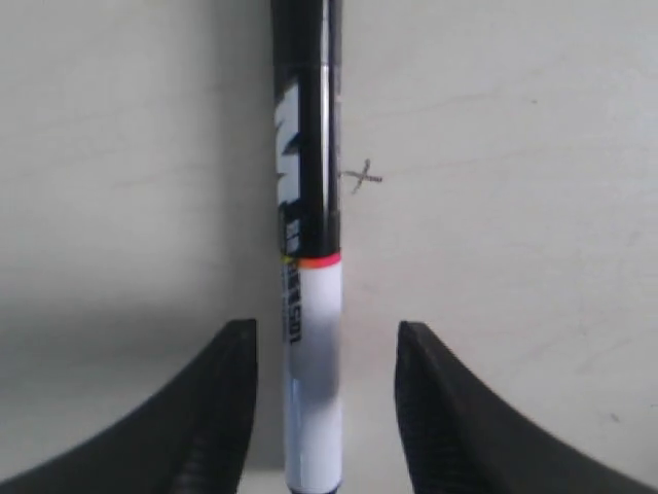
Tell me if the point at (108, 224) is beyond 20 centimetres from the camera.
no
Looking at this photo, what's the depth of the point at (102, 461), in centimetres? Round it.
I'd say 6 centimetres.
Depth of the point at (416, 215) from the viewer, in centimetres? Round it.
13 centimetres from the camera.
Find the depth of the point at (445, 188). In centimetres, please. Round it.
It's 13 centimetres away.
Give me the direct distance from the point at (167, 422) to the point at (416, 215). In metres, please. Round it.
0.08 metres or so.
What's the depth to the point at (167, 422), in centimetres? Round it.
The camera is 7 centimetres from the point at (167, 422).
